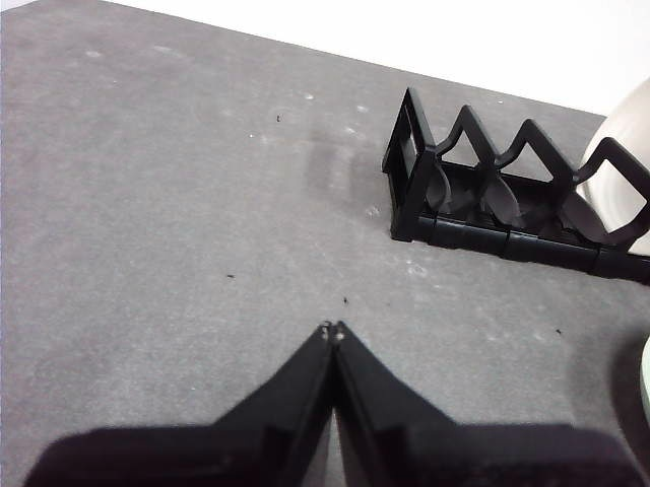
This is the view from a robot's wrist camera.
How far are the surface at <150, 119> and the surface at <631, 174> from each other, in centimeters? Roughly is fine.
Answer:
41 cm
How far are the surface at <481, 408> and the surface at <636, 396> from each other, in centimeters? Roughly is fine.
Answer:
11 cm
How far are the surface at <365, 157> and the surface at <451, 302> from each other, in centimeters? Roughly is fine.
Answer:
19 cm
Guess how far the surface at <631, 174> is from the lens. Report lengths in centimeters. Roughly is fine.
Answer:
38 cm
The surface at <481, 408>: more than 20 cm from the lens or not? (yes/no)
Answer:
yes
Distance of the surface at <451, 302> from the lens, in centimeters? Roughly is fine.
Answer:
31 cm
